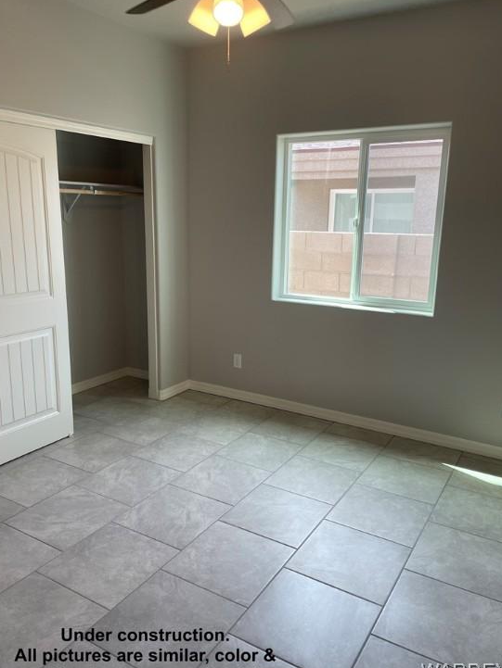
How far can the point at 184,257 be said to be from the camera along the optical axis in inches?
171

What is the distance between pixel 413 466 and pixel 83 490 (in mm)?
2008

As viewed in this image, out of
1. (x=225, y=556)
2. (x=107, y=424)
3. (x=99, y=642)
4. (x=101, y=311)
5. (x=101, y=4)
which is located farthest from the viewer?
(x=101, y=311)

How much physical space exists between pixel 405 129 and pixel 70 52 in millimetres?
2173

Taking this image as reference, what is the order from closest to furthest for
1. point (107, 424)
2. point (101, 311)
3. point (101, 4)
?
point (101, 4)
point (107, 424)
point (101, 311)

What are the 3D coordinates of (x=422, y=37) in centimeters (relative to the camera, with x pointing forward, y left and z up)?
(320, -105, 182)

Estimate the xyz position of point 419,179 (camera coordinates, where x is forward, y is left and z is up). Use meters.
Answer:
(3.47, -1.13, 1.03)

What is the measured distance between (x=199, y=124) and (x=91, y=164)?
1.00 metres

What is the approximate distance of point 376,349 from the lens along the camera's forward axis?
3.71 meters

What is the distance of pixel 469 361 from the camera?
338cm

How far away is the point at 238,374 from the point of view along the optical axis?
4.38 meters

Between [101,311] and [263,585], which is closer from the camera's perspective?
[263,585]

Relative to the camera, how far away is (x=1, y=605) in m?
2.05

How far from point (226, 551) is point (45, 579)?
800 millimetres

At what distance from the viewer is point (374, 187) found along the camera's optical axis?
3.62 m

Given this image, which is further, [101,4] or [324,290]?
[324,290]

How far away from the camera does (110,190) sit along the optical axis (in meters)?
4.29

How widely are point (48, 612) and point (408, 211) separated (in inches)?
121

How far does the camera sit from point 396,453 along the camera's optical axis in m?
3.45

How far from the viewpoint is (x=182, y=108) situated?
161 inches

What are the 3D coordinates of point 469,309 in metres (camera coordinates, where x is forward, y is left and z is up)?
(3.33, -1.40, 0.15)

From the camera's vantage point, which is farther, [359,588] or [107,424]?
[107,424]

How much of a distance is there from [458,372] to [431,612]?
173 cm
